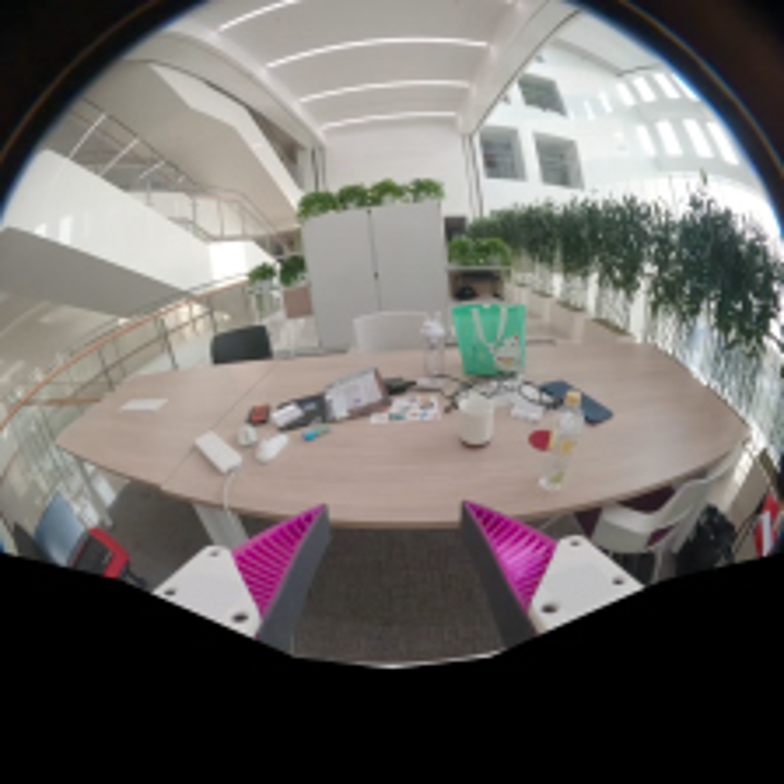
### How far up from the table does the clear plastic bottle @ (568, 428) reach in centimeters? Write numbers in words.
Twenty-two centimetres

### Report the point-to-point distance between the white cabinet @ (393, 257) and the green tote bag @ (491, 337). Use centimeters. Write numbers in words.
Two hundred forty-two centimetres

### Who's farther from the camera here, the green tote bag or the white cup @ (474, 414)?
The green tote bag

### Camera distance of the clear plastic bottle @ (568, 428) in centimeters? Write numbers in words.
Fifty centimetres

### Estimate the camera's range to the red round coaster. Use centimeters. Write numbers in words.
Seventy-three centimetres

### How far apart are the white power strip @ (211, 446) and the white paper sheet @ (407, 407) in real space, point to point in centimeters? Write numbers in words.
Sixty-three centimetres

